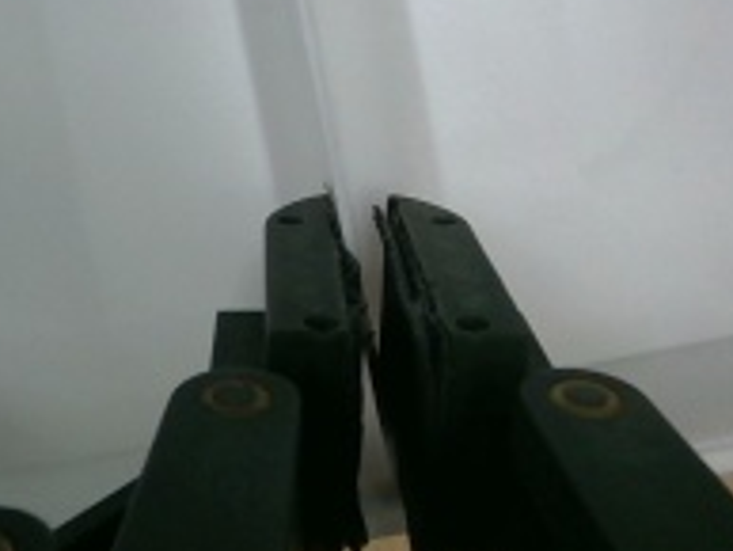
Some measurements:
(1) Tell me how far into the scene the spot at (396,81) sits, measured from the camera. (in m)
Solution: The spot at (396,81) sits about 0.17 m away.
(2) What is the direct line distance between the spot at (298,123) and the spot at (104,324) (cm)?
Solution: About 6 cm, straight-line.
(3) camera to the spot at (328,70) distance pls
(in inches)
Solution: Roughly 7 in from the viewpoint.
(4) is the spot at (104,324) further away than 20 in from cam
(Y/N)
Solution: N
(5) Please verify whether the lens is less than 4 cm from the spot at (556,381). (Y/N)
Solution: N
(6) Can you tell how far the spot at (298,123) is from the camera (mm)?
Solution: About 170 mm from the camera.
